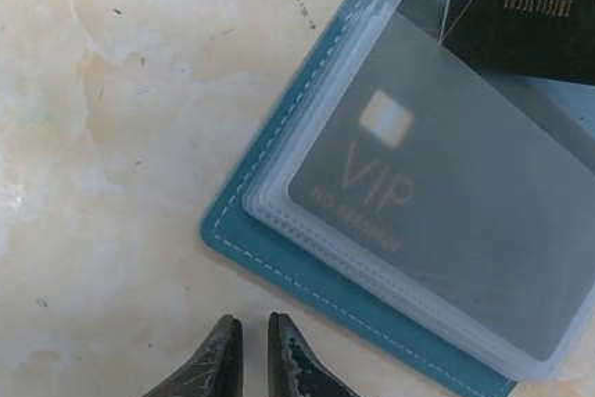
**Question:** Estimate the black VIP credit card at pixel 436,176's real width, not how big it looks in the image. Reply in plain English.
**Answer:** Approximately 2.0 inches.

